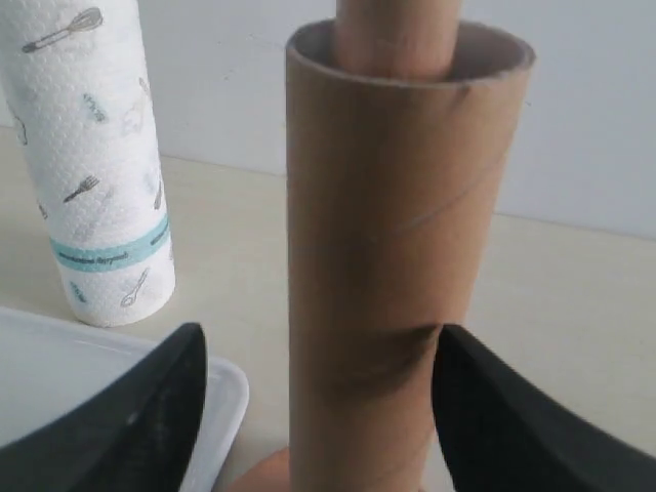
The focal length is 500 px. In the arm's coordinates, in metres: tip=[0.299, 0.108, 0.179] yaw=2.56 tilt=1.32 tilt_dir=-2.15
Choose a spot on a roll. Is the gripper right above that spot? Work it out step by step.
Roll: at (76, 86)
Spot straight below the gripper: (324, 357)
Gap right in the picture ≈ -0.134 m
Gap up in the picture ≈ 0.189 m
Picture right, in the arm's axes = (cos(yaw), sin(yaw)) = (cos(2.56), sin(2.56)) = (-0.836, 0.549)
Picture up, in the arm's axes = (-sin(yaw), cos(yaw)) = (-0.549, -0.836)
Move = gap right * picture right + gap up * picture up = -0.134 * (-0.836, 0.549) + 0.189 * (-0.549, -0.836) = (0.008, -0.232) m
Target = tip + move = (0.299, 0.108) + (0.008, -0.232) = (0.307, -0.124) m
Length of the move = sqrt(0.008^2 + (-0.232)^2) = 0.232 m
Lined up (within 0.02 m)? 0.232 >= 0.02, so no
